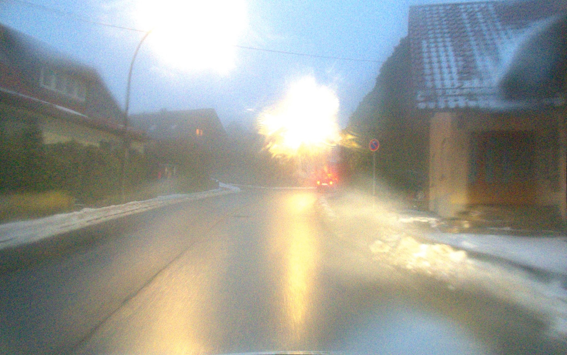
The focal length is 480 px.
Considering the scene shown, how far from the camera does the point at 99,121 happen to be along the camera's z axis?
2139 centimetres

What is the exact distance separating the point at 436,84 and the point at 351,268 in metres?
6.63

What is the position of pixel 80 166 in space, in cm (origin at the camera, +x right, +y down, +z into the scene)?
(-704, -27, 1617)

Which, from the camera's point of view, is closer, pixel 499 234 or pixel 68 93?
pixel 499 234

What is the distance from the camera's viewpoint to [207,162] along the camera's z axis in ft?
115

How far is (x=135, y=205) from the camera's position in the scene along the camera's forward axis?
61.7 ft

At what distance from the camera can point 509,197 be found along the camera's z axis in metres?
13.4

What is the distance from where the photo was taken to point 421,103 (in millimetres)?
12017

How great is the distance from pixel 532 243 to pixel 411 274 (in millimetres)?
3587

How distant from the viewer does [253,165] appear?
56.0 metres

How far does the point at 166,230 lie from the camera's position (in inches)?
500

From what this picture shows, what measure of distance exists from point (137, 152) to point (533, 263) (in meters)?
21.1

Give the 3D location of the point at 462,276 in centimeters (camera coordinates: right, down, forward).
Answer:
(256, 142, 699)

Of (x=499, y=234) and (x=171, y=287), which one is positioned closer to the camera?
(x=171, y=287)

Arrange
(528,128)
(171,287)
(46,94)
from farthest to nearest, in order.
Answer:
(46,94) → (528,128) → (171,287)

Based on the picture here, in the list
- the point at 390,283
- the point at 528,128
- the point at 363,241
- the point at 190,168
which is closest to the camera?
the point at 390,283

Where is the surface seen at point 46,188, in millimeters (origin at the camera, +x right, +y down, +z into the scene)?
(-7137, 403, 14078)

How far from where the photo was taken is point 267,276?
24.0ft

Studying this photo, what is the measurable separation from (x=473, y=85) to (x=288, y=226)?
249 inches

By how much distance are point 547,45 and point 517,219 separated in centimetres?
426

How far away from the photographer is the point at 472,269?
281 inches

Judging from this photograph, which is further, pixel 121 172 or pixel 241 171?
pixel 241 171

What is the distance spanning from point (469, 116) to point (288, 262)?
7.90m
